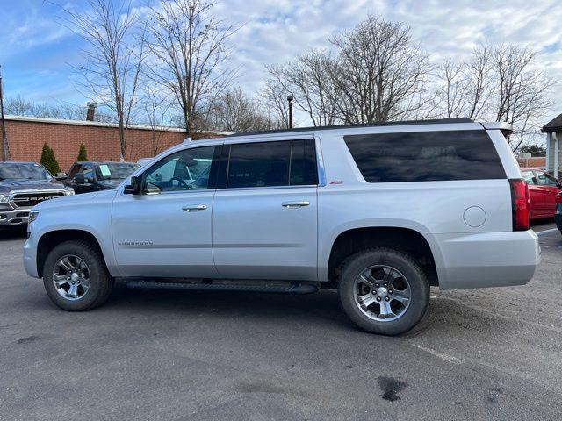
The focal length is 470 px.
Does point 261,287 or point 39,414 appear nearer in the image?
point 39,414

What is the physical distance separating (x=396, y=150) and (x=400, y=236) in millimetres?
819

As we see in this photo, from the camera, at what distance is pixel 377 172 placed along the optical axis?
4.43 meters

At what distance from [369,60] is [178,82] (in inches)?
625

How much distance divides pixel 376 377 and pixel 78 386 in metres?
2.25

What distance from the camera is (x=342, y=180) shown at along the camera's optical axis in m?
4.48

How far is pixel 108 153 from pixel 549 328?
23906mm

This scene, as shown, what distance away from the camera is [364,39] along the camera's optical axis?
30031 millimetres

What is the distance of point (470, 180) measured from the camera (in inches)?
165

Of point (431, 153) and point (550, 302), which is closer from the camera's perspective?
point (431, 153)

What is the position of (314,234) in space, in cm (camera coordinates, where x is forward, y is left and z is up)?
(448, -32, -23)

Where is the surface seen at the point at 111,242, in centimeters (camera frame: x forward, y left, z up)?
(510, 182, -35)

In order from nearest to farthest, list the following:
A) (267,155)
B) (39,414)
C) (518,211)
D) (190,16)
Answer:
(39,414) < (518,211) < (267,155) < (190,16)

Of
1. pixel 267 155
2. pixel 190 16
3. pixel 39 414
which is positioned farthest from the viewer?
pixel 190 16

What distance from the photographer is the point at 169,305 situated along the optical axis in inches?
221

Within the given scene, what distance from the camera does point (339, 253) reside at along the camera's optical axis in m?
4.67

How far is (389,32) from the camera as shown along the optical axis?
29734 mm

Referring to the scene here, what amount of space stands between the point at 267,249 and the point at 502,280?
7.07 ft

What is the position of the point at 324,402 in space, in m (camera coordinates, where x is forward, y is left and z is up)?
(3.25, -0.30, -1.32)

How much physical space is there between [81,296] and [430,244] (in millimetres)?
3841

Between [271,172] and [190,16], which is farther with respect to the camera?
[190,16]

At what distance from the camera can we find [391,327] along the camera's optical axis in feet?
14.5

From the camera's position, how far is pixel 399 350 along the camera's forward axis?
13.6ft
